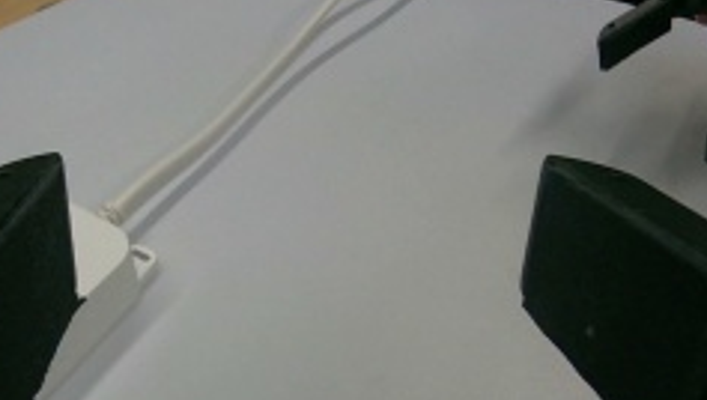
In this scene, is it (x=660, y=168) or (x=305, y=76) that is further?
(x=305, y=76)

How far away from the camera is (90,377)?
0.253 m

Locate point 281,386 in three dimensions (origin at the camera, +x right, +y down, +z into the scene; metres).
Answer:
(-0.030, 0.076, 0.262)

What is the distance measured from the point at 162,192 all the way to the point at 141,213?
19 mm

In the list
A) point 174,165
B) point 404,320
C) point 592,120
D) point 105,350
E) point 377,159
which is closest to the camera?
point 105,350

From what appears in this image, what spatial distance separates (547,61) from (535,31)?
0.042 m

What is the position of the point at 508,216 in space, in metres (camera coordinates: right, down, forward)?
(0.079, 0.009, 0.354)

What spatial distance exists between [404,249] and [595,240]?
9.17 inches

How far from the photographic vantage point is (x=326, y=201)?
0.348 m

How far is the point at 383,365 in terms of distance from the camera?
0.275m

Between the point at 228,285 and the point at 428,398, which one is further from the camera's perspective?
the point at 228,285

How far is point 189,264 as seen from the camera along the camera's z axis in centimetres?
30.4

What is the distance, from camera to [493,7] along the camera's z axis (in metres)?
0.533

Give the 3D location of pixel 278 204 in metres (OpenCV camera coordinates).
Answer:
(-0.040, 0.002, 0.342)

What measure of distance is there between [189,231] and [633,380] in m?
0.259

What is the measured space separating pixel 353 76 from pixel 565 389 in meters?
0.247

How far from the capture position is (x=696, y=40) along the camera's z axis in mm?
516

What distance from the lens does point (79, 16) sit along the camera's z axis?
472 millimetres

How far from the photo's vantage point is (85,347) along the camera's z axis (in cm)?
25.5

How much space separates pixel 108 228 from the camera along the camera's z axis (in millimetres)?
273

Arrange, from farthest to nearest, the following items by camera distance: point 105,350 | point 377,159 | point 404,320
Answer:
1. point 377,159
2. point 404,320
3. point 105,350

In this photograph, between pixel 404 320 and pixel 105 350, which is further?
pixel 404 320

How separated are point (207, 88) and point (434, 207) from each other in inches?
6.62
